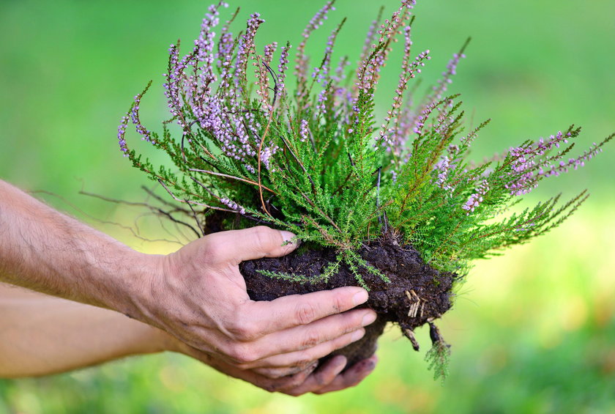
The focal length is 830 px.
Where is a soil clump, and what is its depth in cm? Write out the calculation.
Pixel: (386, 298)
Opposite edges: (239, 269), (450, 300)
Apparent size = sqrt((450 - 239)^2 + (300 - 269)^2) = 213 px
Physical size: about 15.8 cm
Depth = focal length * physical size / apparent size = 830 * 15.8 / 213 = 61.6 cm
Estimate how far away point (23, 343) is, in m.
0.772
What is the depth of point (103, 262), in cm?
60.8
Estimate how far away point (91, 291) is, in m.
0.619
